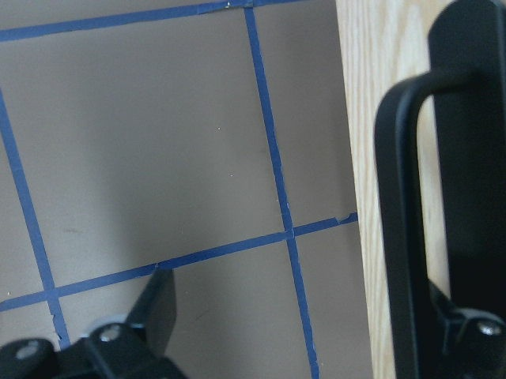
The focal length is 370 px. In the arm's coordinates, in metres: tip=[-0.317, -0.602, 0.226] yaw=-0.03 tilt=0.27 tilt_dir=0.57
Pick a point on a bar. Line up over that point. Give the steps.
Bar: pixel (395, 238)
Where the gripper would land: (228, 214)
Gap right in the image ≈ 0.021 m
Gap up in the image ≈ 0.026 m, after correcting for the viewing angle (in raw pixels, the point is below the landing spot)
Image right, in the arm's axes = (cos(yaw), sin(yaw)) = (cos(-0.03), sin(-0.03)) = (1.000, -0.030)
Image up, in the arm's axes = (-sin(yaw), cos(yaw)) = (0.030, 1.000)
Move = gap right · image right + gap up · image up = 0.021 · (1.000, -0.030) + 0.026 · (0.030, 1.000) = (0.022, 0.025) m
New position = tip + move = (-0.317, -0.602) + (0.022, 0.025) = (-0.295, -0.577) m
Distance to move = √(0.022² + 0.025²) = 0.033 m
Lined up to begin with (within 0.02 m)? 0.033 ≥ 0.02, so no
